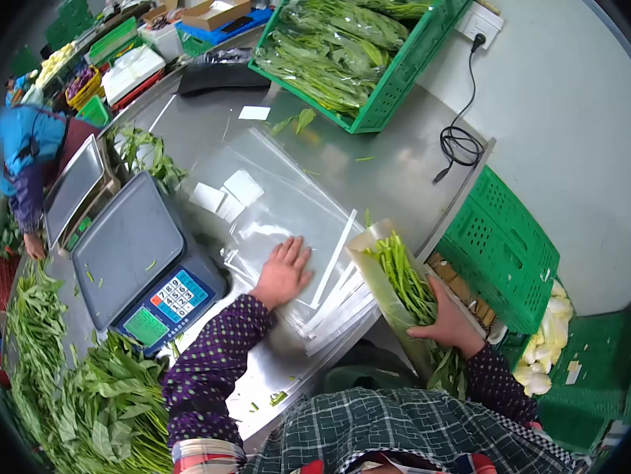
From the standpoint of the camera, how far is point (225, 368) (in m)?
0.304

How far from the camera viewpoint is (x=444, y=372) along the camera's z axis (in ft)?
1.104

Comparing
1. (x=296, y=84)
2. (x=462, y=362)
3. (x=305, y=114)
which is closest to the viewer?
(x=462, y=362)

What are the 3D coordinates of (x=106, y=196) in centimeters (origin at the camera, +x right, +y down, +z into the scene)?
(-61.9, -11.4, 51.0)

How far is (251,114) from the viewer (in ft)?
2.176

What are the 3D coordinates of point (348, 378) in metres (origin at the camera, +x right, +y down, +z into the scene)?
(0.054, 0.235, 0.352)

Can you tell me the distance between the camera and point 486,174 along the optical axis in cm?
77.9

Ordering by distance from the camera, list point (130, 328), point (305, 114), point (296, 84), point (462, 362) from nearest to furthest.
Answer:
point (462, 362) → point (130, 328) → point (296, 84) → point (305, 114)

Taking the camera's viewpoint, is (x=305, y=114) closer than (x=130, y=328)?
No

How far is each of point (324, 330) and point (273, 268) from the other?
0.582ft

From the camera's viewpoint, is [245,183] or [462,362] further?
[245,183]

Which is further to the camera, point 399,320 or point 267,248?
point 267,248

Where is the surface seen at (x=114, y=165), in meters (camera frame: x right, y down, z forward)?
(-0.692, -0.238, 0.588)

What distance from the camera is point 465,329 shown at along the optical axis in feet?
1.069

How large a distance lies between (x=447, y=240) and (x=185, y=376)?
0.773 m

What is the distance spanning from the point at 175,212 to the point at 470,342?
661 millimetres

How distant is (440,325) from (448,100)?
0.821 m

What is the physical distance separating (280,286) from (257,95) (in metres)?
0.627

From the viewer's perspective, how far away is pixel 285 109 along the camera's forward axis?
2.220 feet

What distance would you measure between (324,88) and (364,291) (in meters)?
0.499

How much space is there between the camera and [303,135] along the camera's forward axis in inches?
25.92

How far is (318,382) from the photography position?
1.351 ft

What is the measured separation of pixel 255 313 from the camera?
0.397 meters
